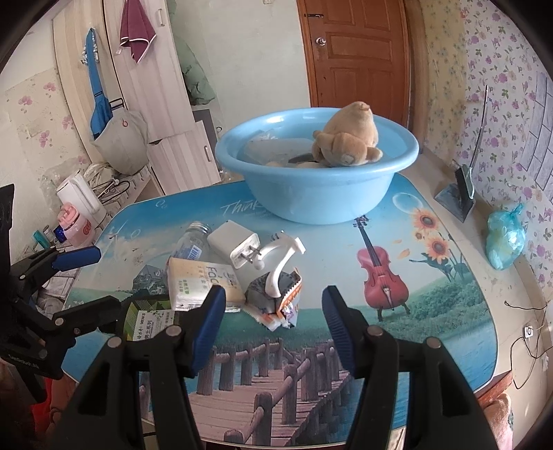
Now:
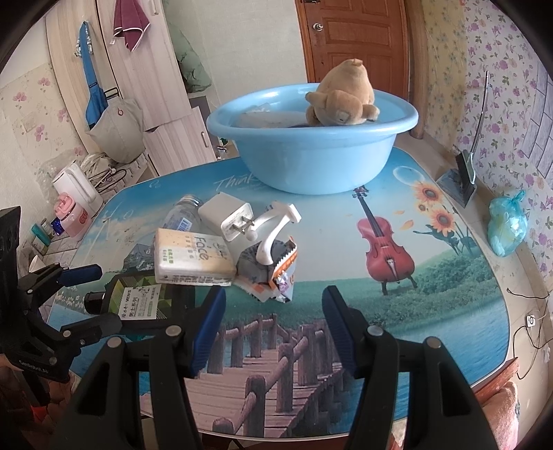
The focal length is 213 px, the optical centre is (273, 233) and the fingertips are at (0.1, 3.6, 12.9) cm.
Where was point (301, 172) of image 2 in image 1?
[306, 204]
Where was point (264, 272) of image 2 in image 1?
[272, 302]
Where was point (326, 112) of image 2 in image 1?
[332, 154]
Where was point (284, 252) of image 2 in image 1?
[290, 283]
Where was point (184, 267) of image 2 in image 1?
[198, 296]
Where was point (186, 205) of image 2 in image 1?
[195, 231]
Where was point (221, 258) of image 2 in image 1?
[231, 288]
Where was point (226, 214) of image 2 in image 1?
[235, 244]
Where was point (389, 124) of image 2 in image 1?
[391, 163]
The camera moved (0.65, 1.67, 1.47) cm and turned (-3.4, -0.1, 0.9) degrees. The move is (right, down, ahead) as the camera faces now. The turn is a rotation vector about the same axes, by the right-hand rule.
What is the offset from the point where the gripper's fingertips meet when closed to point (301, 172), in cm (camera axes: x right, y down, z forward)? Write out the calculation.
Same point in image 1: (306, 204)
Lens distortion: too large to triangulate
Estimated depth ≈ 19.3 cm
Right of the camera ≈ 2.6 cm
Down from the camera ≈ -5.8 cm
Offset = (right, down, depth) - fingertips = (2.6, -5.8, 19.3) - (0.1, 3.6, 12.9) = (2.5, -9.4, 6.4) cm
Would closing now pinch that exact spot? no
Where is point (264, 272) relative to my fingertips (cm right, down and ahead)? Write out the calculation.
Same point in image 1: (272, 302)
Lens distortion: too large to triangulate
Estimated depth ≈ 13.7 cm
Right of the camera = (x - centre x) × depth / focal length = (264 - 273) × 13.7 / 213 = -0.6 cm
Down from the camera = (y - centre y) × depth / focal length = (272 - 233) × 13.7 / 213 = 2.5 cm
Offset = (right, down, depth) - fingertips = (-0.6, 2.5, 13.7) - (0.1, 3.6, 12.9) = (-0.7, -1.1, 0.8) cm
Would closing now pinch that exact spot? maybe
